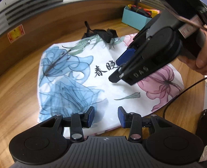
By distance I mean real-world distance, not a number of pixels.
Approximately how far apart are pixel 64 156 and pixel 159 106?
204 millimetres

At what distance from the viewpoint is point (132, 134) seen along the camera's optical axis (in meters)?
0.062

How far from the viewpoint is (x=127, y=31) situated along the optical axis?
40.6 centimetres

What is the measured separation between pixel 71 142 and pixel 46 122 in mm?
37

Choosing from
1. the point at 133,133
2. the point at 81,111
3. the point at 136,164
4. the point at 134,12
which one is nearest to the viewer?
the point at 136,164

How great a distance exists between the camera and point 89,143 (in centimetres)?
5.4

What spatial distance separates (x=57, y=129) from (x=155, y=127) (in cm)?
7.7

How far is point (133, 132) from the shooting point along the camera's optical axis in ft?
0.211

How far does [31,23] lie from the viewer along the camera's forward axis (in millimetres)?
235

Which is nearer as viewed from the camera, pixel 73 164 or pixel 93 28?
pixel 73 164

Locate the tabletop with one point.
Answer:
(17, 90)

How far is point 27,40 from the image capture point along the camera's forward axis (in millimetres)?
262

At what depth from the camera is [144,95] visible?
198 mm

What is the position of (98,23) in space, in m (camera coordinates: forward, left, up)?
(0.443, 0.029, 0.314)

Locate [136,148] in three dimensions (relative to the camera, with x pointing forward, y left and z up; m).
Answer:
(0.047, -0.019, -0.038)

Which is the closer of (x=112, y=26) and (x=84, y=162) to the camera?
(x=84, y=162)

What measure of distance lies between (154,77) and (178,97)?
0.093m

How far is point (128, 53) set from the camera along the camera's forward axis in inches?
6.60
